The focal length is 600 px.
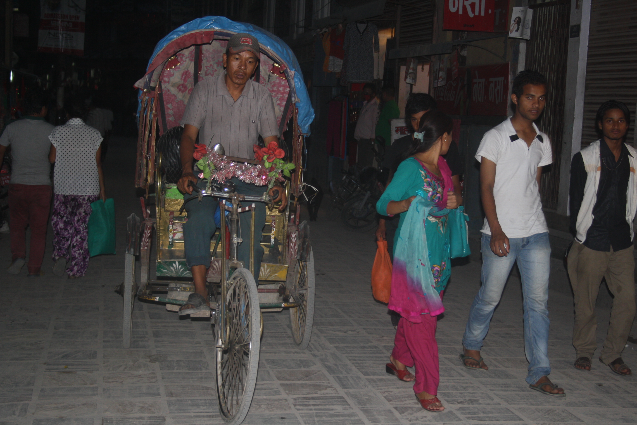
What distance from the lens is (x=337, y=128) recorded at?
51.0 feet

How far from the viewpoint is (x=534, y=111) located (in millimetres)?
4199

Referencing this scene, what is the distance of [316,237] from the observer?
1041cm

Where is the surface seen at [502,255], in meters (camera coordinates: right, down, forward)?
(1.29, 0.30, 4.23)

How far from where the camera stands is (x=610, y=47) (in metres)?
7.45

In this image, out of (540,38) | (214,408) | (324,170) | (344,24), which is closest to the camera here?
(214,408)

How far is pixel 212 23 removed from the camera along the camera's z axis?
16.3 feet

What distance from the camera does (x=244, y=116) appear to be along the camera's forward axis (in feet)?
15.1

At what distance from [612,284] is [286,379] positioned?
2.73 m

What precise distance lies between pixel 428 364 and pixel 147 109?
3123 mm

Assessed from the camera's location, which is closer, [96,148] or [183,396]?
[183,396]

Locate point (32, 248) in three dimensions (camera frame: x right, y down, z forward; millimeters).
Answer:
(-3331, 417, 6980)

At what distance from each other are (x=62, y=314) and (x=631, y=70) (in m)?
6.85

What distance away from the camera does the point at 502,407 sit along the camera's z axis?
4066 mm

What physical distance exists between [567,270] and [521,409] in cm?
191

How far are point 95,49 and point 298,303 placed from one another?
48.9 meters

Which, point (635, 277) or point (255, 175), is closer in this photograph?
point (255, 175)

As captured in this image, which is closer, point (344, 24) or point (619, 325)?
point (619, 325)

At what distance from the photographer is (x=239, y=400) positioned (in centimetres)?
358

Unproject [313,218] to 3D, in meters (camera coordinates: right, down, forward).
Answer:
(-0.11, 0.11, 12.19)

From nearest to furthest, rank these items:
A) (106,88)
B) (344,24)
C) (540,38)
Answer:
(540,38), (344,24), (106,88)

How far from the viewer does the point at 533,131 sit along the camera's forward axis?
4352mm

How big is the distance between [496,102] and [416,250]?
6.39m
